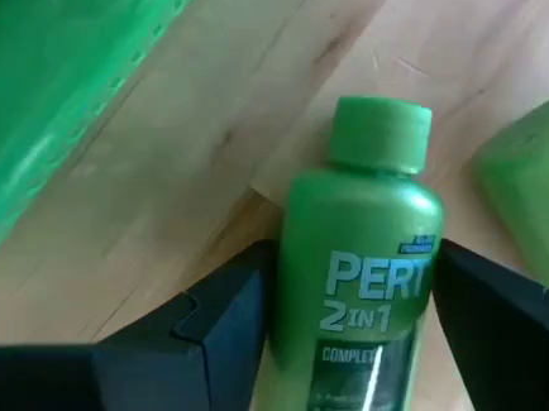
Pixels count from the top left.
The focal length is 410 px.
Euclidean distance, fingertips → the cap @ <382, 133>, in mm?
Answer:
38
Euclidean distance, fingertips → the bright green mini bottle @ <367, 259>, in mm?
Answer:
27
